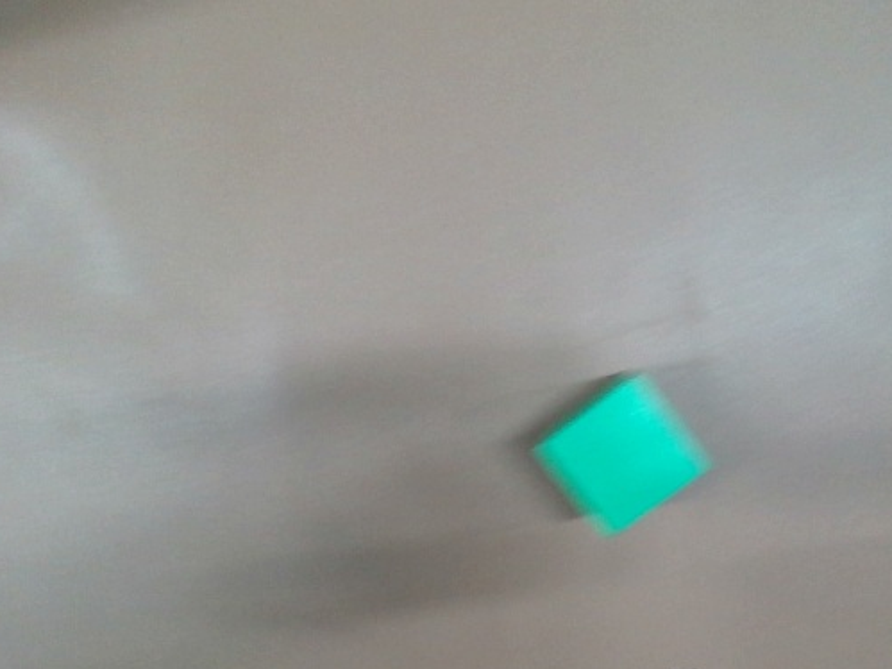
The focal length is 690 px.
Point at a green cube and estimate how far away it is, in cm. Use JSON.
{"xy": [622, 455], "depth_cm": 28.3}
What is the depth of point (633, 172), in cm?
31.6
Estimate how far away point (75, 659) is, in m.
0.368
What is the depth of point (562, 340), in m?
0.328
